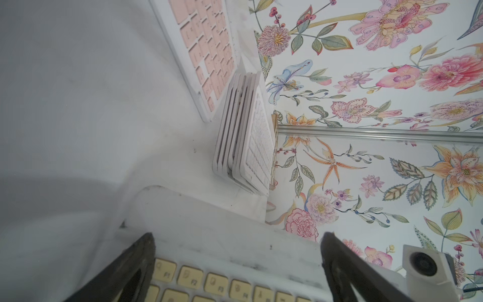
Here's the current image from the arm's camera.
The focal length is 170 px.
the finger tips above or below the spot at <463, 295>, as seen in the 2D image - Above
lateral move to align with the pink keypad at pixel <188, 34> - Left by 4.4cm
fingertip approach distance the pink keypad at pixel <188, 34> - 11.0cm
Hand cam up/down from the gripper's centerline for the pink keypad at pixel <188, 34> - Up
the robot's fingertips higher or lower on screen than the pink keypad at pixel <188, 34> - Lower
